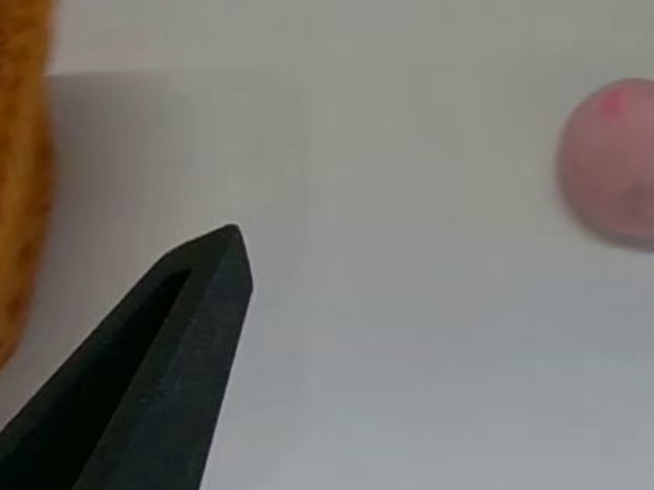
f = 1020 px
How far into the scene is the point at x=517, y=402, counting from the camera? 37.9 cm
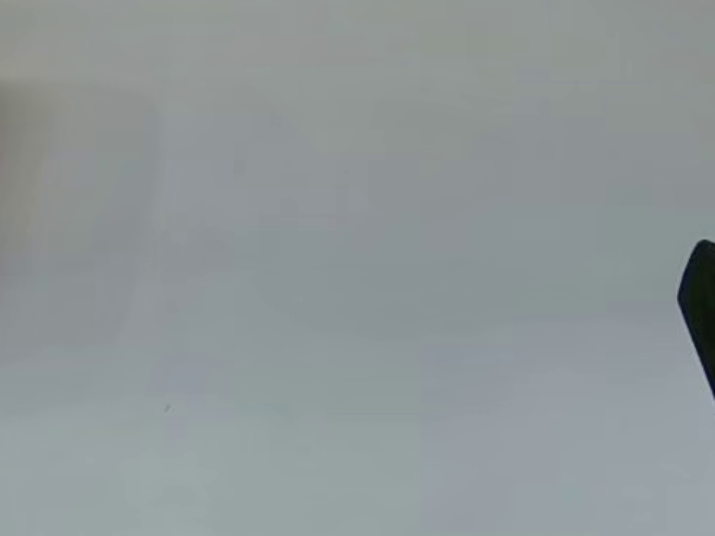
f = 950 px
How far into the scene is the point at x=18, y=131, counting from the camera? 39.3 cm
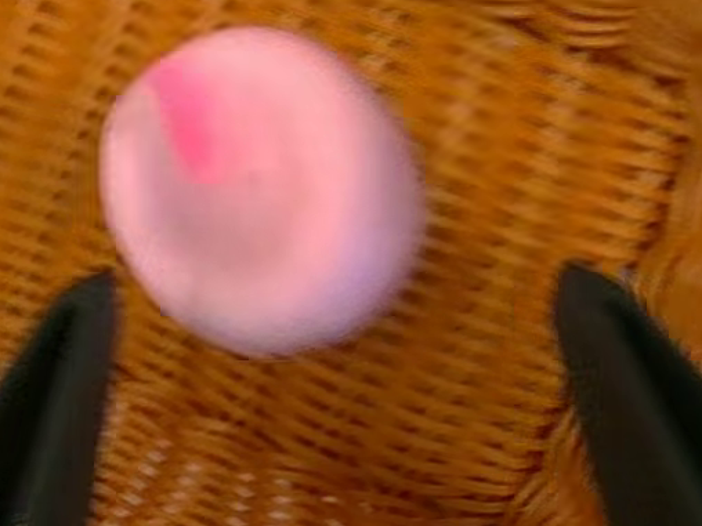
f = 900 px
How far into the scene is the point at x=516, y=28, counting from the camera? 27.4 cm
